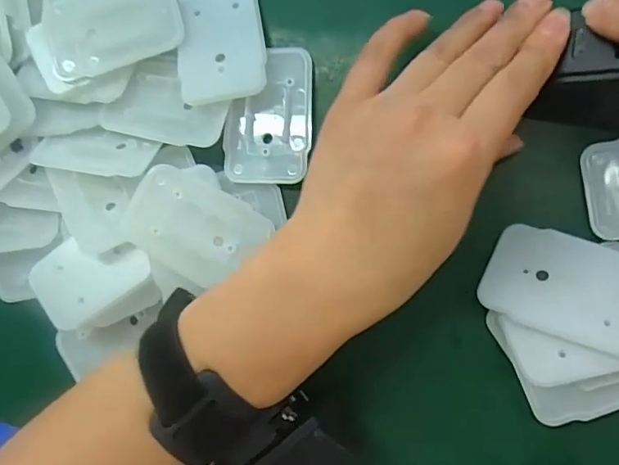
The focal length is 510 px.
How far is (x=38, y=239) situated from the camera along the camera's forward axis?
28.3cm

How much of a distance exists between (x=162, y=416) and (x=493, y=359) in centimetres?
15.0

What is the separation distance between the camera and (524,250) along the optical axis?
23.1 cm

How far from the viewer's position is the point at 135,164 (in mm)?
258

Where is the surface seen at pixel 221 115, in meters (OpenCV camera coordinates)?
(-0.045, -0.059, 0.260)

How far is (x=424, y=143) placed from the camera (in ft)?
0.595

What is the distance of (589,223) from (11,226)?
0.295 metres

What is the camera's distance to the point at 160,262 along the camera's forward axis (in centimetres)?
25.0

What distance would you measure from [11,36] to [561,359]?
31.2 centimetres

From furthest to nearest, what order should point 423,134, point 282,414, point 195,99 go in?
1. point 195,99
2. point 282,414
3. point 423,134

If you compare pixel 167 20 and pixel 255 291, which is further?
pixel 167 20

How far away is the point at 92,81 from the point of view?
26.1 cm

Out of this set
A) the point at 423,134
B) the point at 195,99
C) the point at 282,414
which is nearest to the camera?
the point at 423,134

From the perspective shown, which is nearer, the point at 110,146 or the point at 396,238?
the point at 396,238

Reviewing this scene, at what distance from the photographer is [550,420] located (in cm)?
22.4

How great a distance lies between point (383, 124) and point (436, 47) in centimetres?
5.0

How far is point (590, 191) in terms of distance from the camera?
0.230 m

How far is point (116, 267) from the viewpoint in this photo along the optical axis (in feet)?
0.867

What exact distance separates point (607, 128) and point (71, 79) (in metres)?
0.257

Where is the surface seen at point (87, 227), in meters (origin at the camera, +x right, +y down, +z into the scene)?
(-0.113, -0.003, 0.260)

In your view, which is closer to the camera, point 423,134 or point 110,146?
point 423,134

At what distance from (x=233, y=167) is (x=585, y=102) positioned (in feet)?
0.546

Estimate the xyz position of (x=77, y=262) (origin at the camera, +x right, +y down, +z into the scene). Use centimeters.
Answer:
(-11.8, 1.5, 26.2)
